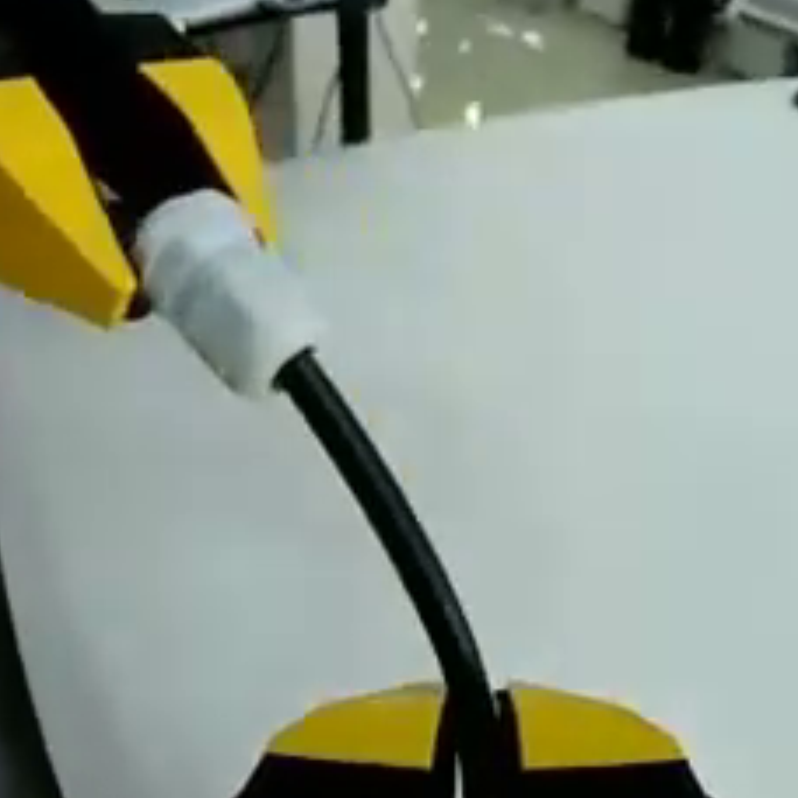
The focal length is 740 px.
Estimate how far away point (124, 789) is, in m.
0.212
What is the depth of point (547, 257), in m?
0.513
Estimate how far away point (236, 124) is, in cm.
13.3
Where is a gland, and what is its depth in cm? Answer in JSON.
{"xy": [211, 292], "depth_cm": 10.3}
